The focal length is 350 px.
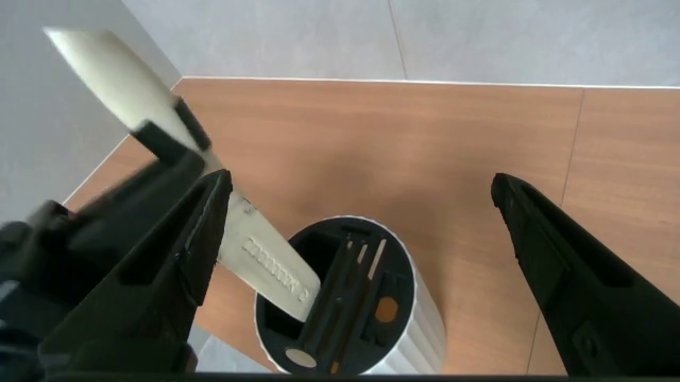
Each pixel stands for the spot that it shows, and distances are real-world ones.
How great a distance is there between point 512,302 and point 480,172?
8.18 inches

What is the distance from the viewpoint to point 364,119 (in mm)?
719

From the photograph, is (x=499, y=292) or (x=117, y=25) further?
(x=117, y=25)

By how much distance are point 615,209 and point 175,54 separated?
1.138m

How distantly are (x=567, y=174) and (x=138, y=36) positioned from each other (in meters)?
1.116

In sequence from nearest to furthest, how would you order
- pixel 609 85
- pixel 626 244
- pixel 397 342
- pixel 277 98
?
pixel 397 342 → pixel 626 244 → pixel 609 85 → pixel 277 98

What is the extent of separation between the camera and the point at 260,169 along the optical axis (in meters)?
0.737

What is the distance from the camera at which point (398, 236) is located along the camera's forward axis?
0.533 m

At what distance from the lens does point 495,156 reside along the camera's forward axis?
56.0 centimetres

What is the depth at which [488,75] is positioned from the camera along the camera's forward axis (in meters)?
0.646

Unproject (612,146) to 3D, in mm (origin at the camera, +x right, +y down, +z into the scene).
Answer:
(403, -62, 505)

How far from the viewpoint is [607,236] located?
1.438 feet

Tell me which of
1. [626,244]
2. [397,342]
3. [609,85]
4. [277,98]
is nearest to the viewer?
[397,342]

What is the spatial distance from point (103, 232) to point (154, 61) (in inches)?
40.78

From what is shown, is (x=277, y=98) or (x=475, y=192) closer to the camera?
(x=475, y=192)

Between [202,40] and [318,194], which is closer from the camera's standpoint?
[318,194]

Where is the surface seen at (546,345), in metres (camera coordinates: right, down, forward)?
(0.237, 0.177, 0.391)

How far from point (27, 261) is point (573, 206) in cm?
56.3

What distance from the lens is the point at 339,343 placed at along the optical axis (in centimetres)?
27.1

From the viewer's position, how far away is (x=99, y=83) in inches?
6.55

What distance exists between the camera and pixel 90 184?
95.7cm

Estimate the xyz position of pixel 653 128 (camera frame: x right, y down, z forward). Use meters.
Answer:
(0.460, -0.088, 0.502)

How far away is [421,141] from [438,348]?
36.8 cm
